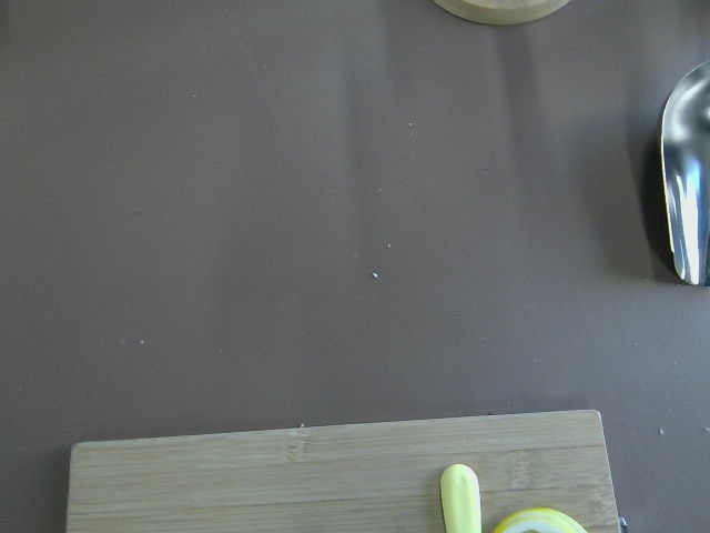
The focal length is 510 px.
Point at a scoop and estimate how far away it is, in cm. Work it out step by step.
Position in the image: (686, 111)
Opposite edges: (685, 77), (685, 281)
Span in pixels = 281 - 77 = 204 px
Actual span ≈ 13.6 cm
Depth = focal length * actual span / span in pixels = 510 * 13.6 / 204 = 34.0 cm
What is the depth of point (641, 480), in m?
0.312
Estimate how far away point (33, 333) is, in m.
0.351
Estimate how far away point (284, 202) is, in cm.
36.7
